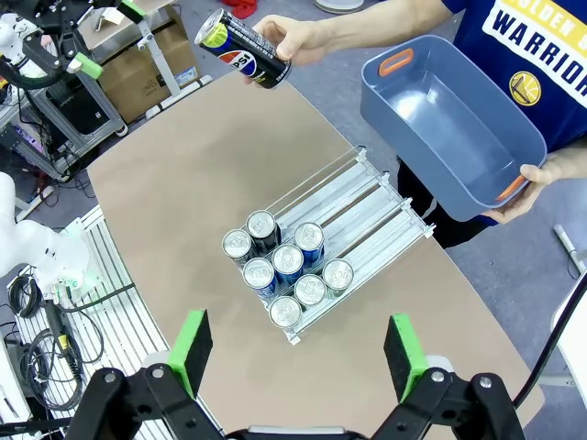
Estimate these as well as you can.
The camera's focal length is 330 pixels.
- how far away is point x=493, y=236 from the camera in this shot
In m, please. Answer in a sentence.
- It's 1.60m away.
- how far away is point x=512, y=308 from the camera in this shot
In m, please. Answer in a sentence.
- It's 1.48m away.
- how far away is point x=263, y=396 from the camera in this shot
In m, please. Answer in a sentence.
- It's 0.59m away.
